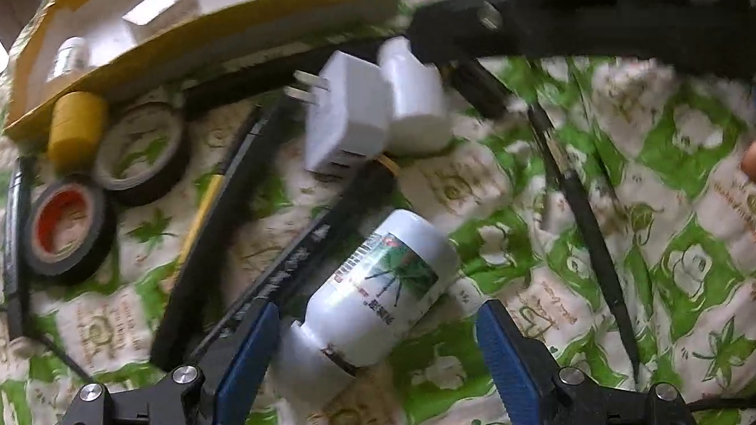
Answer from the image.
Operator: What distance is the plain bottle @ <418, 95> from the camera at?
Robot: 156 millimeters
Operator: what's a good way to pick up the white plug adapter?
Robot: grip the plastic body, not the metal prongs
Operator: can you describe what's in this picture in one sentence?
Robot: a gripper with blue pads reaches toward a white bottle lying on a green and white patterned cloth, surrounded by rolls of tape, a charger plug, pens and other small items.
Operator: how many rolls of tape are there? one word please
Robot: two
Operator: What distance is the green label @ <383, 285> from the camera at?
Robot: 113 millimeters
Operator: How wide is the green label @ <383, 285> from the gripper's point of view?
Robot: 28 millimeters
